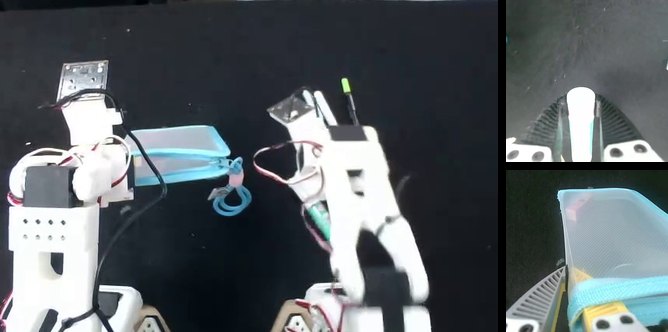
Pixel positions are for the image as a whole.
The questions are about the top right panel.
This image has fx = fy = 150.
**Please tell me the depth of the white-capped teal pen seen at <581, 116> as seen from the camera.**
about 12.1 cm

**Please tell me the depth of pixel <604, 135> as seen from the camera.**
about 8.7 cm

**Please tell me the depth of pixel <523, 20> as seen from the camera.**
about 12.2 cm

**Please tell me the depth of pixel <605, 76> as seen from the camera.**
about 14.0 cm

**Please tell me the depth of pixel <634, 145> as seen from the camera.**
about 7.7 cm

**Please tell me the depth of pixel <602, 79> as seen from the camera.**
about 14.2 cm

